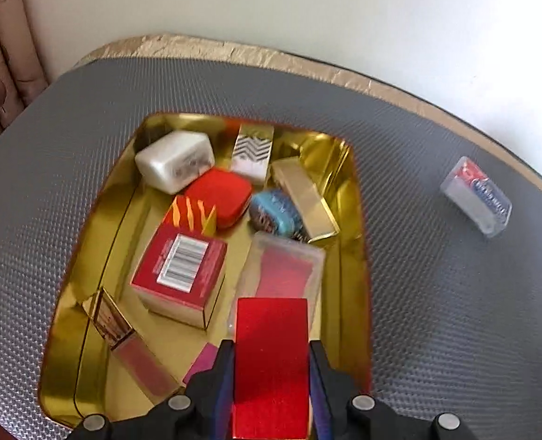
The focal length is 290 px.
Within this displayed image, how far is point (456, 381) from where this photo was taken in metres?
0.181

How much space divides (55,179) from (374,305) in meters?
0.333

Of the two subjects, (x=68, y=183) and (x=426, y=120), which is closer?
(x=68, y=183)

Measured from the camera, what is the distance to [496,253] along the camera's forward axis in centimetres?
26.9

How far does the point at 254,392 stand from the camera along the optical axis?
9.4 centimetres

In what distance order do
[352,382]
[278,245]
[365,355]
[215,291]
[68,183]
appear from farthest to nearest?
[68,183], [278,245], [215,291], [365,355], [352,382]

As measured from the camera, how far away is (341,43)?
41.9cm

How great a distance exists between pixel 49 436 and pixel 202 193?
0.756 ft

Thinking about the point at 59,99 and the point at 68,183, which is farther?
the point at 59,99

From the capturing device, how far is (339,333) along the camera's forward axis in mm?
179

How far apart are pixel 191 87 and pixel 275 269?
0.283 meters

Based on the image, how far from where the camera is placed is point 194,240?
167 millimetres

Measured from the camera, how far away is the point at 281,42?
442mm

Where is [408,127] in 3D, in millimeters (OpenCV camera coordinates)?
(192, -139, 365)

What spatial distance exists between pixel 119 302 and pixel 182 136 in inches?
5.51

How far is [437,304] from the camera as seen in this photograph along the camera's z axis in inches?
8.67

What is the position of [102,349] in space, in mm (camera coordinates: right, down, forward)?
(-119, 86, 162)

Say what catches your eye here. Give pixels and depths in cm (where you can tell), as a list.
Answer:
- blue oval tin (278, 213): 20.8 cm
- red block (270, 365): 10.0 cm
- clear pink-lined case (283, 267)
- red pouch (219, 196): 22.2 cm
- gold tin (351, 173): 22.1 cm
- barcoded red box (182, 271): 15.6 cm
